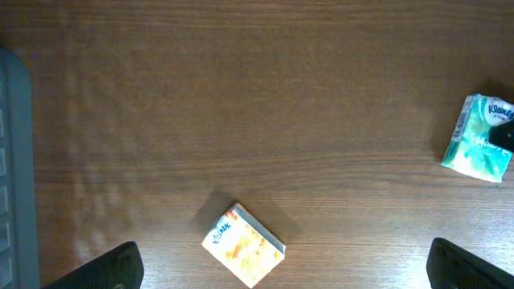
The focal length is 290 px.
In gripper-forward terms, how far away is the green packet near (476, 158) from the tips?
17.9 cm
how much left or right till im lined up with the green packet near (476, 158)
right: 18.5 cm
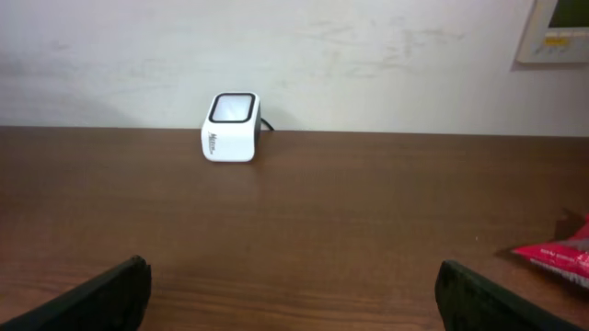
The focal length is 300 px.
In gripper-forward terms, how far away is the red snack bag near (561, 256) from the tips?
14.3 cm
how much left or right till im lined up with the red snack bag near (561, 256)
right: 24.8 cm
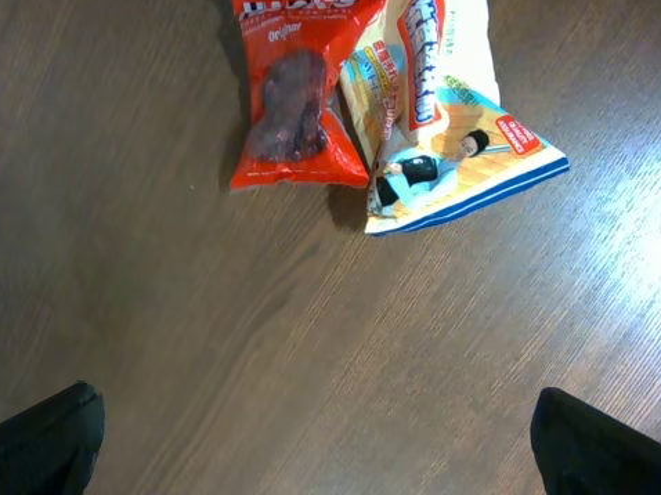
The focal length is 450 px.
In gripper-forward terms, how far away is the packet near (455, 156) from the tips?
21.6 cm
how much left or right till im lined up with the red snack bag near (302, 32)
left: 1.0 cm
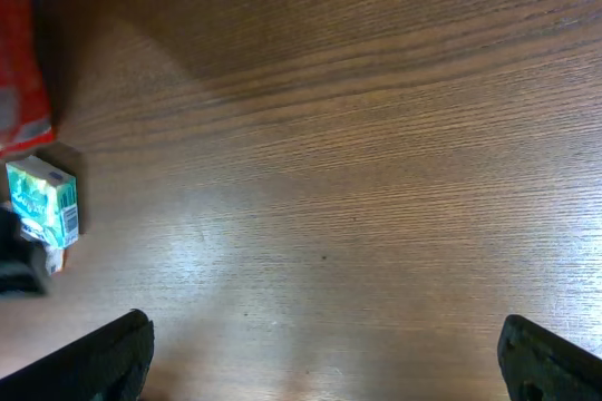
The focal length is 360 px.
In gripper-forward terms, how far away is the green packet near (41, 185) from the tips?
21.8 cm
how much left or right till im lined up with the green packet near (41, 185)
left: 25.0 cm
